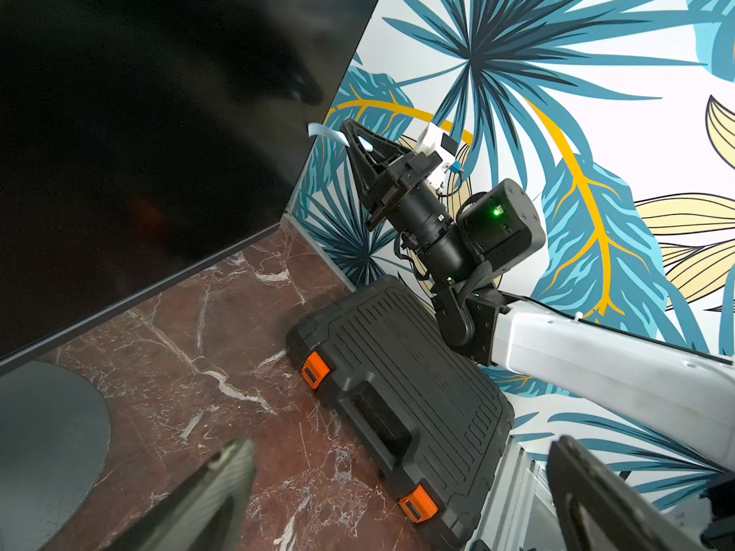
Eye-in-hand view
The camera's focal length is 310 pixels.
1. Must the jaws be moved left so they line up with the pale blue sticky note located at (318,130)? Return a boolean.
true
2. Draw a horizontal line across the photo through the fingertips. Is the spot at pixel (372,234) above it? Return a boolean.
true
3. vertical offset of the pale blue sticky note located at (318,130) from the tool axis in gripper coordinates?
6.7 cm up
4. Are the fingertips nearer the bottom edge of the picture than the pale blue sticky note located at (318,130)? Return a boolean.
true
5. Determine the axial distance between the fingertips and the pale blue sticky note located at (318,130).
30.7 cm
